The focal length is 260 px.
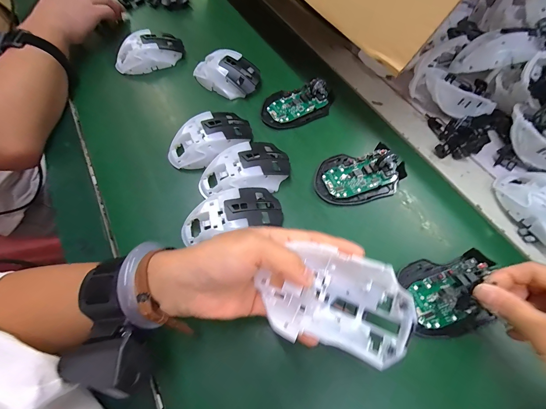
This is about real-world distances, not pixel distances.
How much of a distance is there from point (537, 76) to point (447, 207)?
0.612 feet

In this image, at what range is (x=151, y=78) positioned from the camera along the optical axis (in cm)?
43.5

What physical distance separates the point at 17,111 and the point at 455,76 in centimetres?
57.1

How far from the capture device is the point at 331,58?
44.3 cm

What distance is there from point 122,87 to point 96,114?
0.218 ft

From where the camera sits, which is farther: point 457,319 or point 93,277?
point 457,319

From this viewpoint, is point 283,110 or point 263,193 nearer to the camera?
point 263,193

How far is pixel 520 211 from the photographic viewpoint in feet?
0.956

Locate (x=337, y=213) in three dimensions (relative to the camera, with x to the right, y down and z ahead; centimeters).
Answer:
(7.9, 1.2, 32.3)

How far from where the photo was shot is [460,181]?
1.102 ft

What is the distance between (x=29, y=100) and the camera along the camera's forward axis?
341 mm

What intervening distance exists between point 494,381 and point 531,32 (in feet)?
1.301

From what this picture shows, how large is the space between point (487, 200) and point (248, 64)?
377 millimetres

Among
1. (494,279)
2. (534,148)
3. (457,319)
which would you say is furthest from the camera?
(534,148)

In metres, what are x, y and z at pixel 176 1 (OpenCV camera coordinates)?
(-0.186, -0.390, 0.508)

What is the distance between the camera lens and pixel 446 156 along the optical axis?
0.351m

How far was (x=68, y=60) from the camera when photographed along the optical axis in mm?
412

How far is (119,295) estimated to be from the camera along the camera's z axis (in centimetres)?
19.0

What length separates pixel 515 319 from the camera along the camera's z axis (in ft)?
0.658

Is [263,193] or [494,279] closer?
[494,279]

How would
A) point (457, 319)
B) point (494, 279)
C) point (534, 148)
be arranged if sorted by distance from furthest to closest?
point (534, 148), point (457, 319), point (494, 279)

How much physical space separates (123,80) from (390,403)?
21.95 inches

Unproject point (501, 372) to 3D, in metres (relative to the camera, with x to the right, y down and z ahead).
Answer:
(0.217, 0.159, 0.251)
